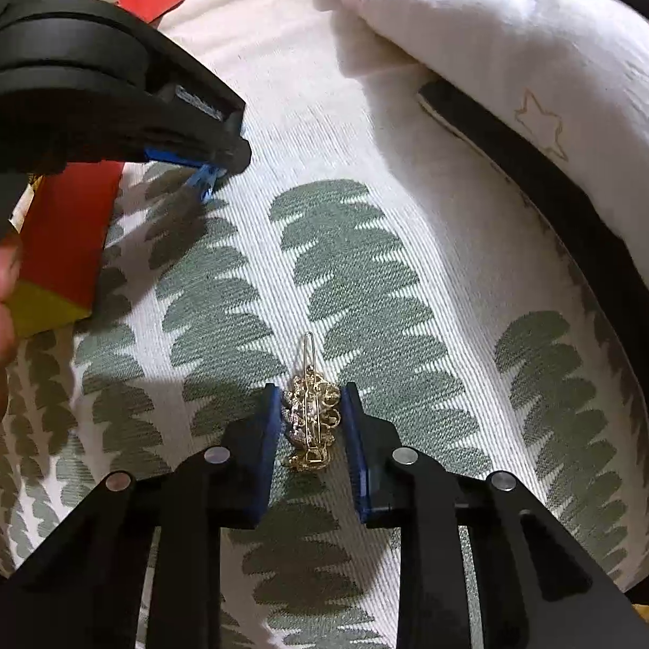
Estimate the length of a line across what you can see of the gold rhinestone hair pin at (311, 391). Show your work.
Physical span ~ 5.4 cm
Opposite edges: (311, 333), (311, 471)
Span in the image = 471 - 333 = 138 px
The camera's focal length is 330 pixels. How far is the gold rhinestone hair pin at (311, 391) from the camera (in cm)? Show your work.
Distance from the camera = focal length * physical span / span in the image = 330 * 5.4 / 138 = 12.9 cm
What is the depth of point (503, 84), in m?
0.105
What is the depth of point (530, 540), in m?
0.047
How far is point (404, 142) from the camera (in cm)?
15.7
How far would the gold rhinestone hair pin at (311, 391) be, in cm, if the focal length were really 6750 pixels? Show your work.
Distance from the camera = focal length * physical span / span in the image = 6750 * 5.4 / 138 = 264.1 cm
